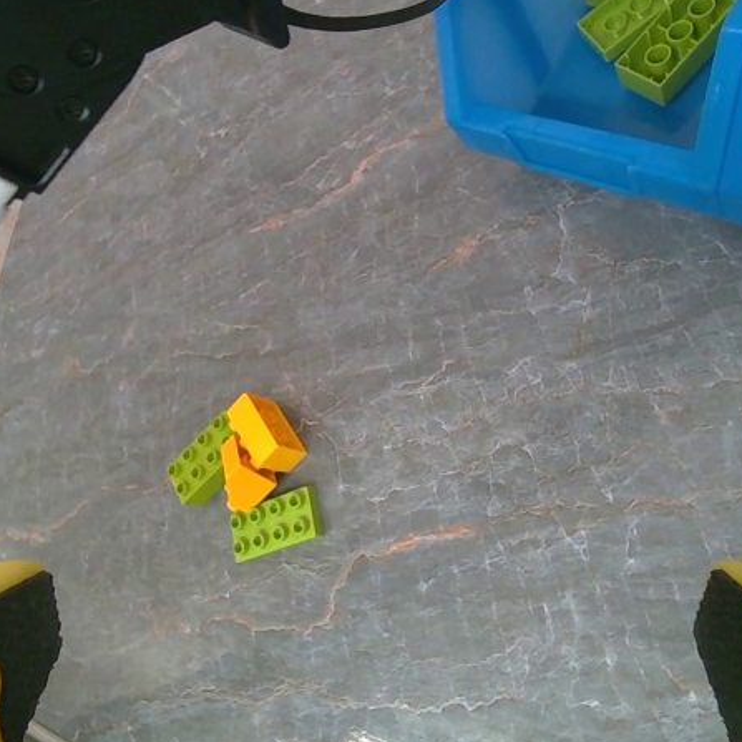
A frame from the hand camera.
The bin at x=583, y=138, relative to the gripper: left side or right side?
For the bin at x=583, y=138, it's right.
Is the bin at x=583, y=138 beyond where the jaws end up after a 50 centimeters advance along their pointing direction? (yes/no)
No
